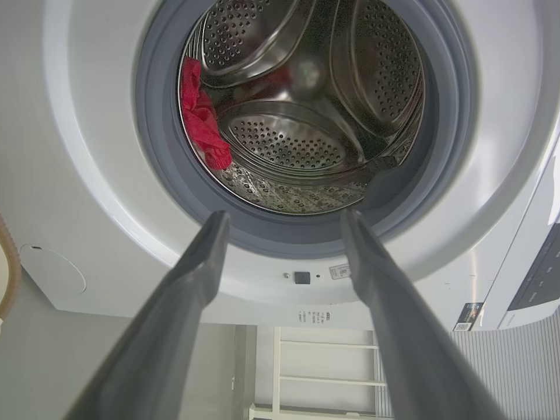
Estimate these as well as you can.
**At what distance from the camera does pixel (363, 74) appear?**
Somewhere near 597 mm.

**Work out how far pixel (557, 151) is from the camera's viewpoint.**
I'd say 261 mm.

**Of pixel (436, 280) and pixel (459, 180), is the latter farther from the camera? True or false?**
False

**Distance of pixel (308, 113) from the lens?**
670 mm or so.

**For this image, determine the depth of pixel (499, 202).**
302 mm or so.

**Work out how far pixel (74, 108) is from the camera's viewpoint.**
Roughly 312 mm.

